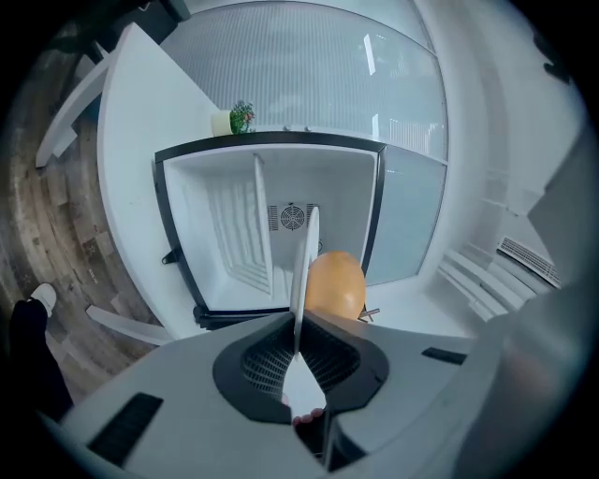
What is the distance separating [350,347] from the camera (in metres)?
0.06

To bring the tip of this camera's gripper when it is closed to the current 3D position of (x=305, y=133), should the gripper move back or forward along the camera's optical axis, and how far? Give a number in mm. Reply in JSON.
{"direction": "forward", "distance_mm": 94}

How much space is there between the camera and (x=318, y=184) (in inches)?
17.15

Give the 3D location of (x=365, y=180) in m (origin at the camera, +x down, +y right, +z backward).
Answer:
(-0.127, 0.140, -0.271)

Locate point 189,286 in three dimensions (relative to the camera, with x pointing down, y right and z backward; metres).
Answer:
(0.117, -0.271, -0.287)

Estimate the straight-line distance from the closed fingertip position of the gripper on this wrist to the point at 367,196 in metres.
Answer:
0.26

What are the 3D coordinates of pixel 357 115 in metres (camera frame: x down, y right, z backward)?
(-0.676, 0.313, -0.588)

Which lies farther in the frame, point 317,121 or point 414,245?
point 414,245

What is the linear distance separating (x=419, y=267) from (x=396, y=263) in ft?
1.21

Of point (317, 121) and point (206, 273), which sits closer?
point (206, 273)

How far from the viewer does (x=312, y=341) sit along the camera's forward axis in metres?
0.09

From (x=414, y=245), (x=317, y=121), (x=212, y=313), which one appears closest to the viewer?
(x=212, y=313)

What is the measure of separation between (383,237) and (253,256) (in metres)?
0.89

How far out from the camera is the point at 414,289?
123.2 centimetres

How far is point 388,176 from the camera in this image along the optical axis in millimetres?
753

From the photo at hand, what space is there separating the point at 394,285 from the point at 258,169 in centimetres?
142.9

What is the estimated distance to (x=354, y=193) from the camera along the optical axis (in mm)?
319

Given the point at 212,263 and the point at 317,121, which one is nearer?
the point at 212,263

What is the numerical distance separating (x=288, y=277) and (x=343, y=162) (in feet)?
1.20

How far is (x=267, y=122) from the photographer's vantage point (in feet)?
1.83

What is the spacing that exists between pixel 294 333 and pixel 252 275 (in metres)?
0.39

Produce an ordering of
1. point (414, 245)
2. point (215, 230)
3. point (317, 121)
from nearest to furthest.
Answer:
1. point (215, 230)
2. point (317, 121)
3. point (414, 245)

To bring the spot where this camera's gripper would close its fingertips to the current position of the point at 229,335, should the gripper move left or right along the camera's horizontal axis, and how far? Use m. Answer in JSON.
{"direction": "left", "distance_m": 0.046}

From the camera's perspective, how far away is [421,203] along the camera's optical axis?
0.86 meters

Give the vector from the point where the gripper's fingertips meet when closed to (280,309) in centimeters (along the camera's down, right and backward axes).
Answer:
(13.0, -5.8, -23.7)

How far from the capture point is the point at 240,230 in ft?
1.48

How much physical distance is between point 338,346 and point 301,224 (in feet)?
1.41
